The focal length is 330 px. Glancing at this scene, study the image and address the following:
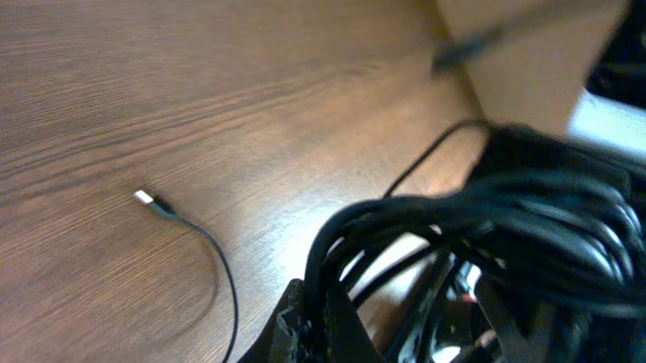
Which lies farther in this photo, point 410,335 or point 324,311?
point 410,335

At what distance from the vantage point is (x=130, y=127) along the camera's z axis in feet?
0.89

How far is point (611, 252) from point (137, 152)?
11.74 inches

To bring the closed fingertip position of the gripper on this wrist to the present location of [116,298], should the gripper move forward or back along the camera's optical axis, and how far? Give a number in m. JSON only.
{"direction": "forward", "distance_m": 0.144}

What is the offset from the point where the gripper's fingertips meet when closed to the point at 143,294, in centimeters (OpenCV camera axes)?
(-13.8, 5.4, 15.6)

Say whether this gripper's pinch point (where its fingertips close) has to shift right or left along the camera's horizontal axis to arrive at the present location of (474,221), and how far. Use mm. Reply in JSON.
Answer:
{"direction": "right", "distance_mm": 41}

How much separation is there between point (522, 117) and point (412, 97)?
36.7 centimetres

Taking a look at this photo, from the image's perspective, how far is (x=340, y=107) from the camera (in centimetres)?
45.5

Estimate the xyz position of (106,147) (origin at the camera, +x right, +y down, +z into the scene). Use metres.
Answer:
(-0.171, -0.027, 0.256)

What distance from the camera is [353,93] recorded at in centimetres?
48.2

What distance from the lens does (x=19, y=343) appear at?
0.20m

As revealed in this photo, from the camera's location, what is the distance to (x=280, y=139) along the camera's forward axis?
0.37 m

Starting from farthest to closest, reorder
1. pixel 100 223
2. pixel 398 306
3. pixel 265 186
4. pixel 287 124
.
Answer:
pixel 398 306 > pixel 287 124 > pixel 265 186 > pixel 100 223

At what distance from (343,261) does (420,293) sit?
1.409 feet

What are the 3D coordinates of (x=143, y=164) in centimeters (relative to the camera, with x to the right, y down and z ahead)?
(-15.0, -1.5, 27.2)

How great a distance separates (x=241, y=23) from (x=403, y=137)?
30.4cm

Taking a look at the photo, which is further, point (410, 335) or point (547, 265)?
point (410, 335)

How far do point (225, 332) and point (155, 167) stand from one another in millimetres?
155

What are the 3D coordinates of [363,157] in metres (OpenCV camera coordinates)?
(0.057, -0.035, 0.466)

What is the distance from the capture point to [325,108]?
1.425 ft

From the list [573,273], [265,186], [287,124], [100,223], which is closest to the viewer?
[573,273]

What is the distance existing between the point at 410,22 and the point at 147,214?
0.61 m

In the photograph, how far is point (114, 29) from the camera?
0.915 ft

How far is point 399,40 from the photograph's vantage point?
609 mm

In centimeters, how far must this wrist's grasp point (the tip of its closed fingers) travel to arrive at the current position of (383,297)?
36.6

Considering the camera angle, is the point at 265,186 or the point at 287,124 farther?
the point at 287,124

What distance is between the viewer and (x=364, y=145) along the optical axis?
47.4cm
